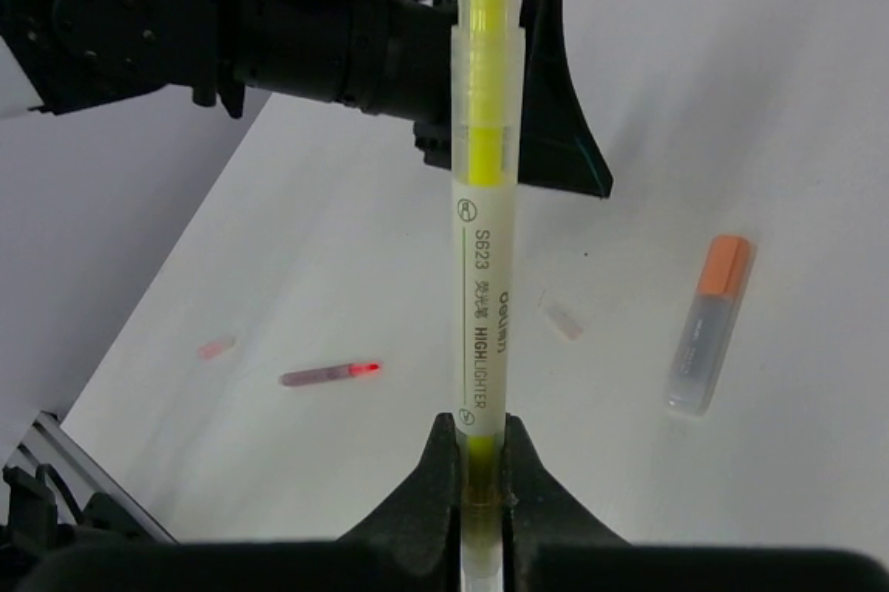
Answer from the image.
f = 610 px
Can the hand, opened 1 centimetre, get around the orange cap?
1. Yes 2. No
2
